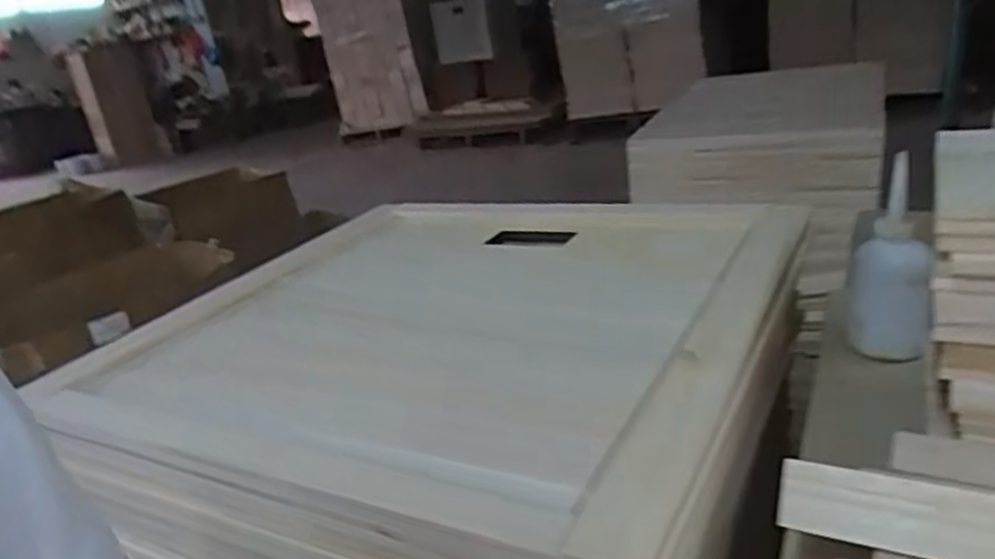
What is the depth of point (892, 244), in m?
0.566
